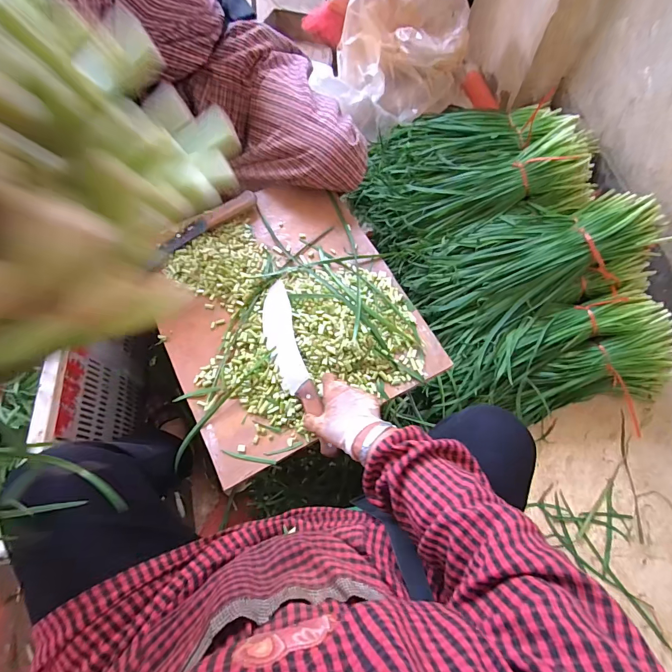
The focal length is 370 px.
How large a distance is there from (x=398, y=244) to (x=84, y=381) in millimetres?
730

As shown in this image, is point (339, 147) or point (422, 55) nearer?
point (339, 147)

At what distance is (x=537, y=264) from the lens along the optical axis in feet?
2.516

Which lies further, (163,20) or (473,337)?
(473,337)

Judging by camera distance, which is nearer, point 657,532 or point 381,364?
point 381,364

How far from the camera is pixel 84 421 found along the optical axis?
0.653 m

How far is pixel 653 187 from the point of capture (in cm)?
88.1

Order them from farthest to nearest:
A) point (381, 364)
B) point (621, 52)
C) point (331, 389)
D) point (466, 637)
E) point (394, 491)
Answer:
point (621, 52), point (381, 364), point (331, 389), point (394, 491), point (466, 637)

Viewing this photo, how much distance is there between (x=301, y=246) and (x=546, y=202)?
1.992ft

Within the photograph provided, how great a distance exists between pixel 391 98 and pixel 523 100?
0.421 metres

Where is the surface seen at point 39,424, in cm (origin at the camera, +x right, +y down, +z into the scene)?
(-41.2, 12.5, 53.5)

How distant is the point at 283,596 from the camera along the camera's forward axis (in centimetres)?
33.8

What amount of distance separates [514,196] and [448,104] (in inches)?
19.69

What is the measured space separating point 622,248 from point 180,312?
87.4 cm

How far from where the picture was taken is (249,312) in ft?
2.173

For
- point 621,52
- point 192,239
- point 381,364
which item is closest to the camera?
point 381,364

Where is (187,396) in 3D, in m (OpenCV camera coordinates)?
(-0.240, 0.099, 0.616)

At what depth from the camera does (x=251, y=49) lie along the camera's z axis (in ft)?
2.457

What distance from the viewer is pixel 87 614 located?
1.279 feet

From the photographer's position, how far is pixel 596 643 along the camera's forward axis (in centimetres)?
22.5

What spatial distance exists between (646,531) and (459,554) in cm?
75.9

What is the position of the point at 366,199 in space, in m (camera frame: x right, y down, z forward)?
(0.087, -0.381, 1.051)

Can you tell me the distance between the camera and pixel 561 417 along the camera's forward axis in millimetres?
862
